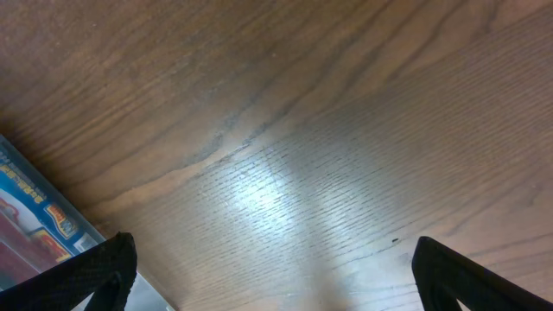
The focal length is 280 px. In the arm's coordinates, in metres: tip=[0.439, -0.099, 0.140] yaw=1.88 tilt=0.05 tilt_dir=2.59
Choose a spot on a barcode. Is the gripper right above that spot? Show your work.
Barcode: at (79, 244)
Where the gripper would land: (268, 126)
Error right in the image ≈ -0.173 m
Error up in the image ≈ -0.107 m
Image right, in the arm's axes = (cos(yaw), sin(yaw)) = (cos(1.88), sin(1.88)) = (-0.304, 0.953)
Image up, in the arm's axes = (-sin(yaw), cos(yaw)) = (-0.953, -0.304)
Move = error right × image right + error up × image up = -0.173 × (-0.304, 0.953) + (-0.107) × (-0.953, -0.304) = (0.155, -0.132) m
Goal = tip + move = (0.439, -0.099) + (0.155, -0.132) = (0.594, -0.231) m
Distance to move = √(0.155² + (-0.132)²) = 0.204 m
Lined up (within 0.02 m)? 0.204 ≥ 0.02, so no
